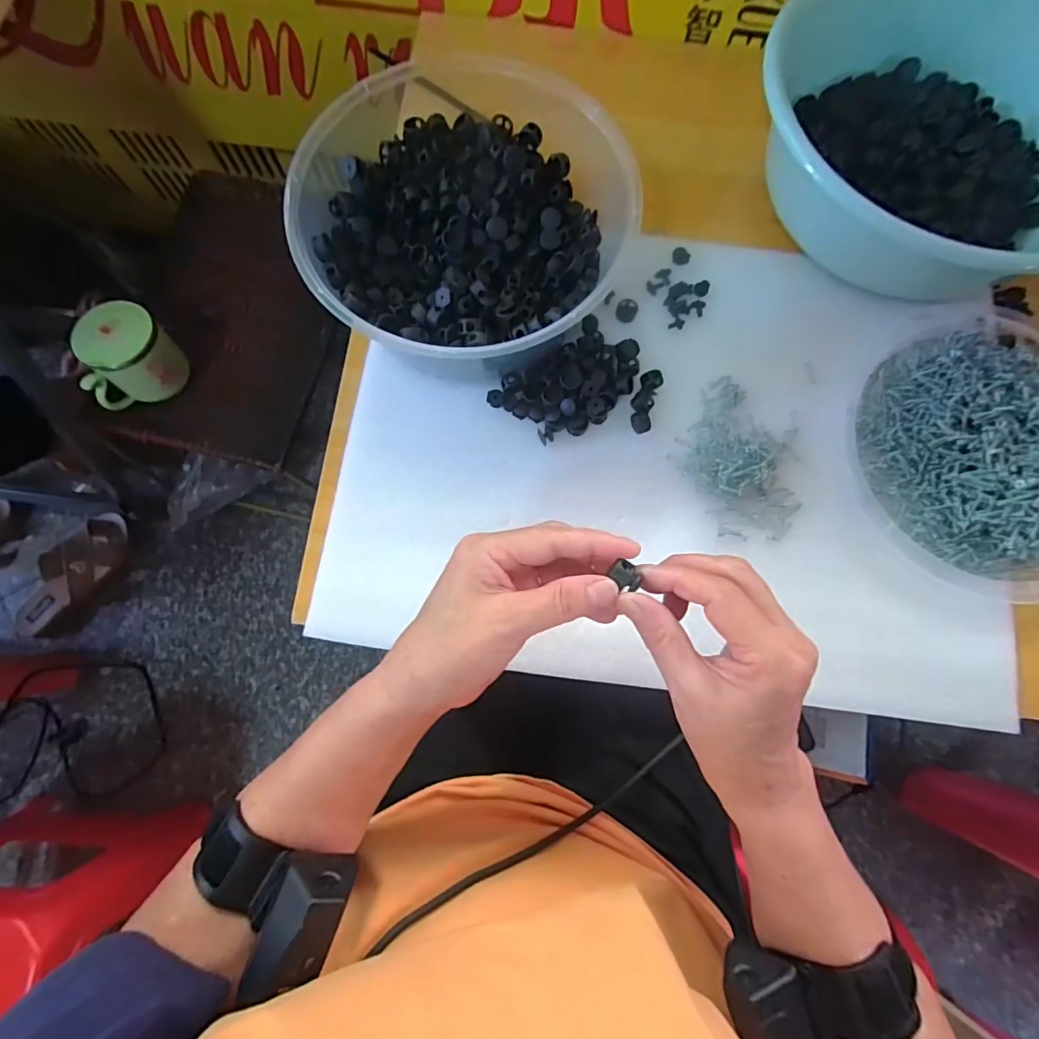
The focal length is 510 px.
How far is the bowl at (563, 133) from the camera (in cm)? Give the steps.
Edge pixels: (283, 218), (643, 218)
Actual span ≈ 27.5 cm
Span in pixels = 643 - 283 = 360 px
Distance from the camera = focal length · actual span / span in pixels = 510 · 27.5 / 360 = 39.0 cm
